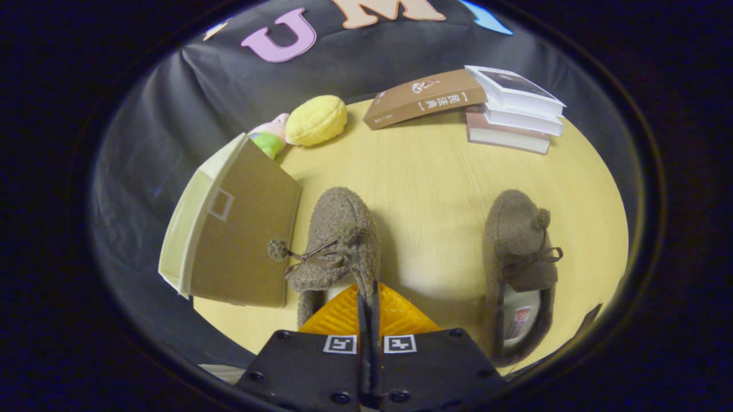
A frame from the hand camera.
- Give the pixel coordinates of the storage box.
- x=240, y=234
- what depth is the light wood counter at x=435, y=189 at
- 26.5 centimetres
